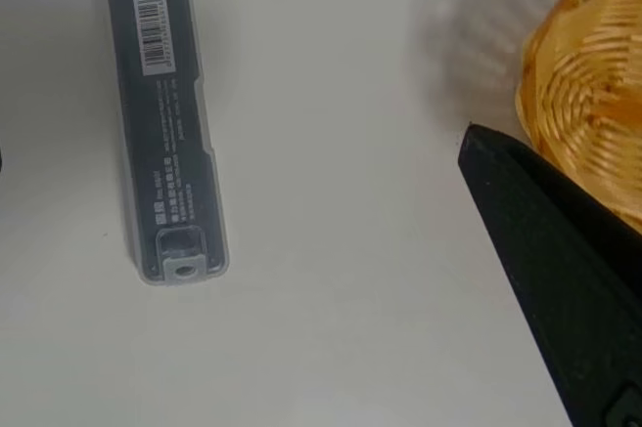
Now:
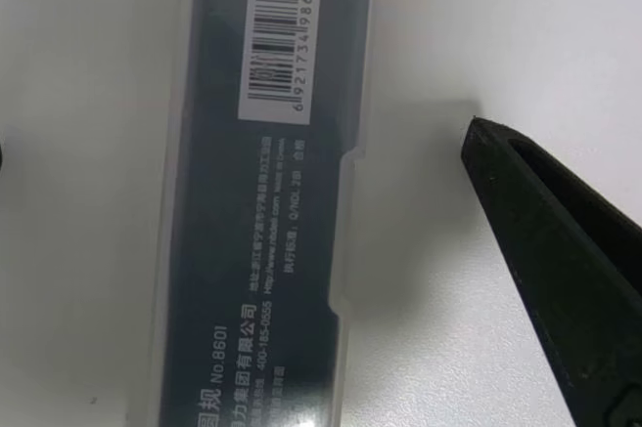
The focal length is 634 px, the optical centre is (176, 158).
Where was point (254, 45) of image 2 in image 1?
[144, 42]
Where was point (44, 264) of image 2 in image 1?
[67, 174]
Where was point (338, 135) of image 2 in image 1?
[190, 73]
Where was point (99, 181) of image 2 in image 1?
[86, 127]
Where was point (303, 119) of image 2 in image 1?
[172, 69]
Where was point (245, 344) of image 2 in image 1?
[169, 177]
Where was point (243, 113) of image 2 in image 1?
[145, 73]
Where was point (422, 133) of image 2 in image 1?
[237, 70]
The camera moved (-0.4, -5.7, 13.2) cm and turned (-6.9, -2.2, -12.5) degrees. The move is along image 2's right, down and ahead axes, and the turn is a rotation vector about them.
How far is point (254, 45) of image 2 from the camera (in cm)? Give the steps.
Same point in image 1: (144, 42)
Lens distortion: small
With the camera's turn undone = (144, 42) rotated by (6.9, 2.2, 12.5) degrees = (203, -40)
Shift in y = -40 - 45 = -85 px
Pixels from centre = -40 - 158 = -198 px
Depth = (focal length · move down - pixels from centre · move ahead) / shift = (634 · (-5.7) - (-198) · 13.2) / (-85) = (-3613.8 - (-2613.6)) / (-85) = -1000.2 / (-85) = 11.8 cm
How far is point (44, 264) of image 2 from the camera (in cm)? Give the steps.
Same point in image 1: (67, 174)
Lens distortion: small
With the camera's turn undone = (67, 174) rotated by (6.9, 2.2, 12.5) degrees = (99, 77)
Shift in y = 77 - 264 = -187 px
Pixels from centre = 77 - 158 = -81 px
Depth = (focal length · move down - pixels from centre · move ahead) / shift = (634 · (-5.7) - (-81) · 13.2) / (-187) = (-3613.8 - (-1069.2)) / (-187) = -2544.6 / (-187) = 13.6 cm
